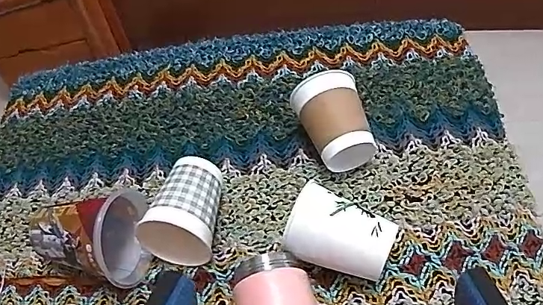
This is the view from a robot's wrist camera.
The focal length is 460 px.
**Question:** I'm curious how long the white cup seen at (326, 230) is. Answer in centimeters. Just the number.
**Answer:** 8.4

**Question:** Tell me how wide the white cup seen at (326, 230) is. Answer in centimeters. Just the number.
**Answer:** 5.7

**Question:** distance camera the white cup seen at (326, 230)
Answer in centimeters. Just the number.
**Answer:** 36.6

